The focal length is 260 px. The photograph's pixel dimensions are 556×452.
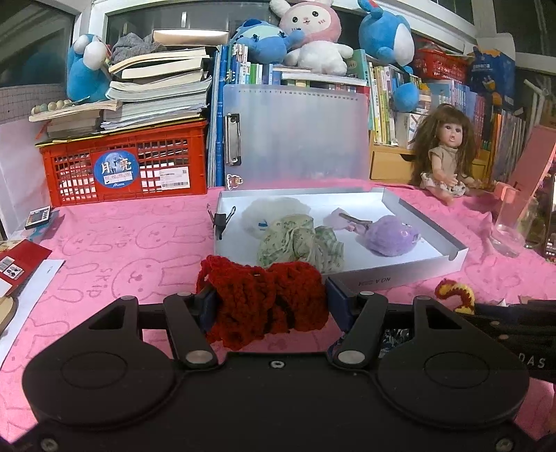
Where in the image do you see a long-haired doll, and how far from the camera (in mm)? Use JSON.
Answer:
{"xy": [443, 152], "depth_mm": 525}

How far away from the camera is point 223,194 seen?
0.410m

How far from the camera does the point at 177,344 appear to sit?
0.210 feet

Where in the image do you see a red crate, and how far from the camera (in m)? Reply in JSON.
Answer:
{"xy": [124, 167], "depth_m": 0.451}

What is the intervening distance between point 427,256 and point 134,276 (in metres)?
0.368

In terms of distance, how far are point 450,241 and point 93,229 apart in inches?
21.06

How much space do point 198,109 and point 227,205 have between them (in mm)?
187

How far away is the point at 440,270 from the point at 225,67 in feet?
1.625

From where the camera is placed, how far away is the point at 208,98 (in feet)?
1.494

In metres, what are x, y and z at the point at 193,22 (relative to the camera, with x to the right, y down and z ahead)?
(-0.254, -0.600, 0.590)

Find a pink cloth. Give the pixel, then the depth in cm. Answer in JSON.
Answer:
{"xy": [115, 250], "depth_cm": 30.0}

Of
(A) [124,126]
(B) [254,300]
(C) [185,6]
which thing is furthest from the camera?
(C) [185,6]

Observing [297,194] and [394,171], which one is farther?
[394,171]

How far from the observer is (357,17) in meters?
0.591

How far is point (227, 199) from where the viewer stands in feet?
1.360

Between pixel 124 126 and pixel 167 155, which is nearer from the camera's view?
pixel 124 126

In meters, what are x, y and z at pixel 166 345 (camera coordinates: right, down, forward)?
(-0.090, 0.104, 0.181)

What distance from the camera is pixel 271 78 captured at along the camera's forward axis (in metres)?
0.488

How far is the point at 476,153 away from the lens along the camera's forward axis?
1.737 feet

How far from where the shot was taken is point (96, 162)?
1.406 ft
